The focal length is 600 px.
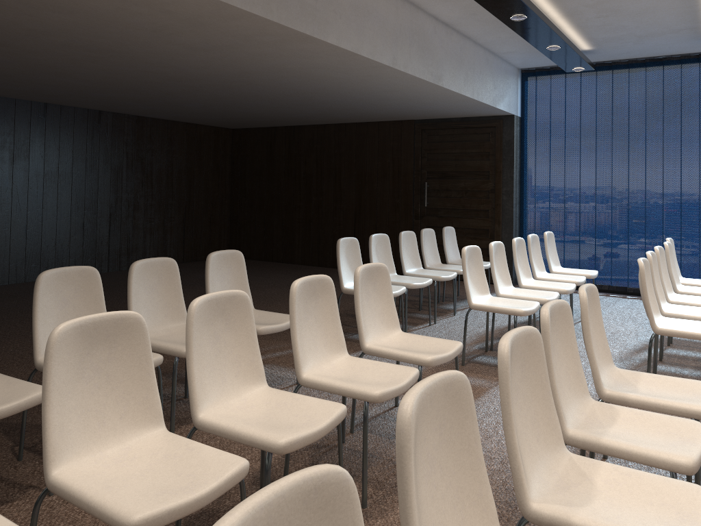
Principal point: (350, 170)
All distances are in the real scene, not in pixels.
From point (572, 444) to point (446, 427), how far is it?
97cm

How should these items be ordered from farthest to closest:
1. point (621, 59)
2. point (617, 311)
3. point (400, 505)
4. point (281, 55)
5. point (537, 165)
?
point (537, 165) > point (621, 59) > point (617, 311) > point (281, 55) > point (400, 505)

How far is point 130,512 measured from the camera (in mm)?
1579

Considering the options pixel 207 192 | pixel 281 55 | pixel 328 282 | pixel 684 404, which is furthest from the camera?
pixel 207 192

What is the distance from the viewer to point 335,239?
400 inches

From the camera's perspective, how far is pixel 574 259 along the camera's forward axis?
8335 millimetres

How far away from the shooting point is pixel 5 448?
3014 mm

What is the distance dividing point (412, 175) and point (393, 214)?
0.70m

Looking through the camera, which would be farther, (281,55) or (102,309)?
(281,55)

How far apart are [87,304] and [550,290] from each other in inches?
156

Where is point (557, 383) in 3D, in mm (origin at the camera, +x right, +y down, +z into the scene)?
(812, 837, 2354)

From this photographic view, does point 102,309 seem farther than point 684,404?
Yes

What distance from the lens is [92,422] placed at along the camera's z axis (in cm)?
196

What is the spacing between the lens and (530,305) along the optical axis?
4.68 meters

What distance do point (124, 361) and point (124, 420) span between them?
192 millimetres

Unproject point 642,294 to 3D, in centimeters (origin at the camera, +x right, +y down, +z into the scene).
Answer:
(197, 84, 406)

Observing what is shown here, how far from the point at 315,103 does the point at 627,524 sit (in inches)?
261

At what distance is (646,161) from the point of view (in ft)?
25.8

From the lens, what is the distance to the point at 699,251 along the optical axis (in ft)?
24.7

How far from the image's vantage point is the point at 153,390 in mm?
2129

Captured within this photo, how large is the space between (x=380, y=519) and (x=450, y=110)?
21.1ft

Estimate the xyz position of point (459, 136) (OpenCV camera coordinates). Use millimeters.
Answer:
(1657, -510, 9102)

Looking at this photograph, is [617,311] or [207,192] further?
[207,192]
